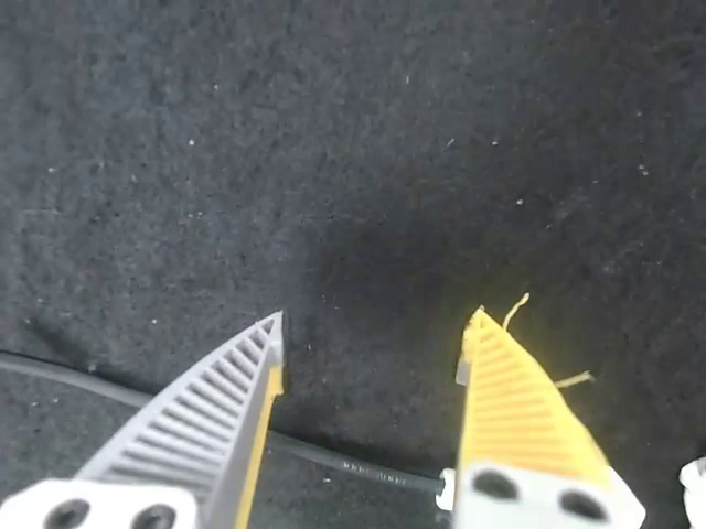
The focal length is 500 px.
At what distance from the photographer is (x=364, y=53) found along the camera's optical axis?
0.12 metres

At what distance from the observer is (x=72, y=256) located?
129mm

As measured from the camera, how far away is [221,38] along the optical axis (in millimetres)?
115

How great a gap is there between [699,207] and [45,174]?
0.553ft

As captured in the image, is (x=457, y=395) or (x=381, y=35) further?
(x=457, y=395)

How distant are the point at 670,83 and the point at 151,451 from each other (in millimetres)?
142

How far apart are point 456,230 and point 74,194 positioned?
0.10 meters

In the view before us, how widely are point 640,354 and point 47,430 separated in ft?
0.57

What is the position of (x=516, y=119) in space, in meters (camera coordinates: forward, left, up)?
(0.125, -0.044, 0.034)

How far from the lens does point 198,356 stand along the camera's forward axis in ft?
0.46

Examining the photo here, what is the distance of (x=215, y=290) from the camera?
0.440 feet

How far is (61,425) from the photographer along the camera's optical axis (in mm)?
144

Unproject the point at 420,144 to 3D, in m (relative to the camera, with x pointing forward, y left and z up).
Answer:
(0.125, -0.020, 0.028)

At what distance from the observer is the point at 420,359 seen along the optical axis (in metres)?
0.14

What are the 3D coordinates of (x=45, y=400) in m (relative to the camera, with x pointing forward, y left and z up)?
(0.142, 0.083, -0.040)

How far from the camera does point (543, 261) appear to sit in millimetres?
137

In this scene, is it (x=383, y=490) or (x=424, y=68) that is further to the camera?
(x=383, y=490)

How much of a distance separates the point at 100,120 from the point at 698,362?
0.18 meters

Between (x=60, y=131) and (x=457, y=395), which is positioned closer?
(x=60, y=131)

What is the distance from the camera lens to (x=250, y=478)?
9.2 cm

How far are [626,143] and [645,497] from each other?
0.384ft
